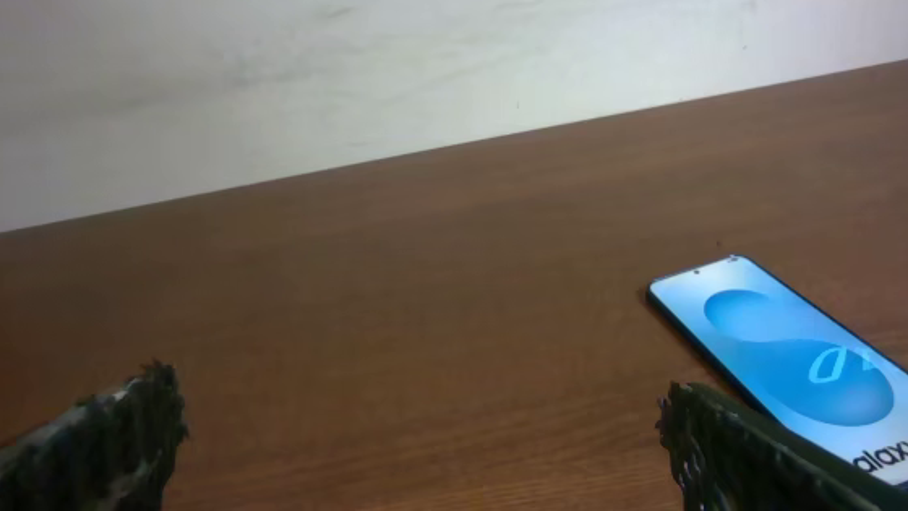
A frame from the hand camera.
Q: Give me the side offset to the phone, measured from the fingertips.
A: 0.199 m to the right.
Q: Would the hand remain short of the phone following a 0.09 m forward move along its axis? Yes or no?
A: Yes.
